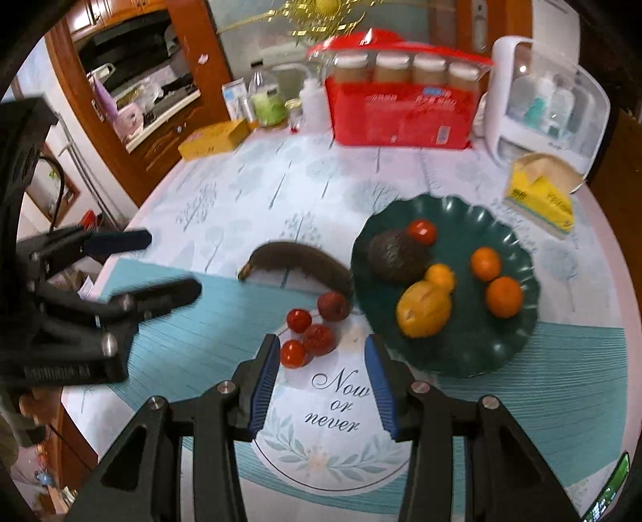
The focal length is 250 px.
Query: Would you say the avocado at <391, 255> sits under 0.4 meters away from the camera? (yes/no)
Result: yes
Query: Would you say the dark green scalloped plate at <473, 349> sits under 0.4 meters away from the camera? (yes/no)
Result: yes
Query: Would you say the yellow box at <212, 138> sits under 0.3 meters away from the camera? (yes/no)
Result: no
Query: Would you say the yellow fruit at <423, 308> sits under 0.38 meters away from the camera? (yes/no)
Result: yes
